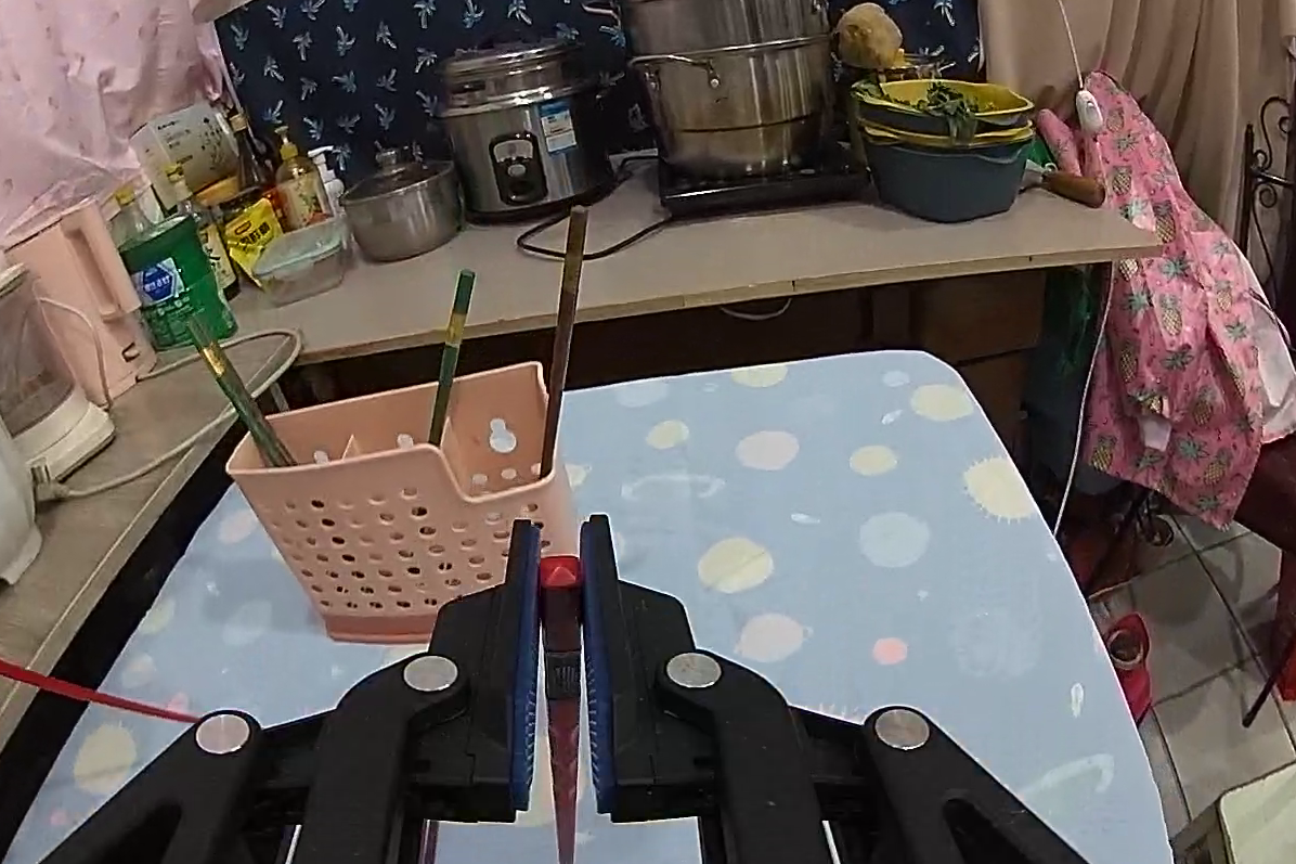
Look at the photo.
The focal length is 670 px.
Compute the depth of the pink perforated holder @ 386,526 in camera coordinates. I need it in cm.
35.3 centimetres
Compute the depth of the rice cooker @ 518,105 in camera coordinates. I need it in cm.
89.3 centimetres
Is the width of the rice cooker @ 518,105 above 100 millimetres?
Yes
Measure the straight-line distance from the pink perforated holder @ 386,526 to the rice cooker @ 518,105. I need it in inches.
28.0 inches
